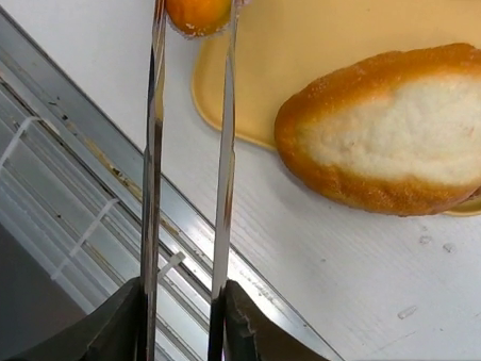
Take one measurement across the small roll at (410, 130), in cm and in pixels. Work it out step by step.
Real size ≈ 8.8 cm
Endpoints: (401, 52), (421, 214)
Size in pixels = √((421 - 401)² + (214 - 52)²) = 163 px
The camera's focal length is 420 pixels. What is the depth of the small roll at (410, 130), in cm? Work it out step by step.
Depth = focal length · real size / size in pixels = 420 · 8.8 / 163 = 22.7 cm
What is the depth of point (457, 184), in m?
0.212
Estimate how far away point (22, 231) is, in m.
0.368
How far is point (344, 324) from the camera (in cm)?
30.7
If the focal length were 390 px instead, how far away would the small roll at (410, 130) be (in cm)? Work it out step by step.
Depth = focal length · real size / size in pixels = 390 · 8.8 / 163 = 21.1 cm
